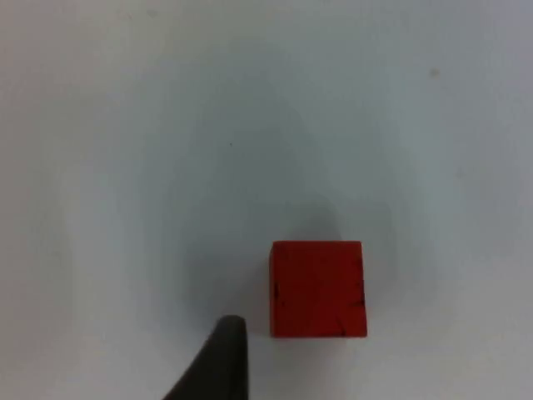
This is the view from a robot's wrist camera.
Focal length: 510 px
Ignore everything else; how wide is the red block? (Unit: cm) Just the number.

4.8

What distance is the red block from the camera at? (Unit: cm) Just the number.

26.4

